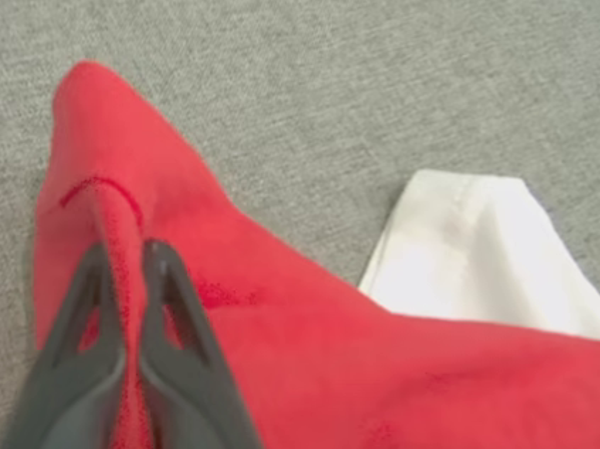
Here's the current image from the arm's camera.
the spot at [505, 201] camera distance (mm) ... 168
the spot at [345, 119] camera distance (mm) ... 188
the spot at [128, 64] depth value (mm) ... 167
the spot at [370, 299] distance from lens (mm) ... 166
the spot at [595, 169] z-depth (mm) ... 218
the spot at [375, 231] distance from lens (mm) ... 178
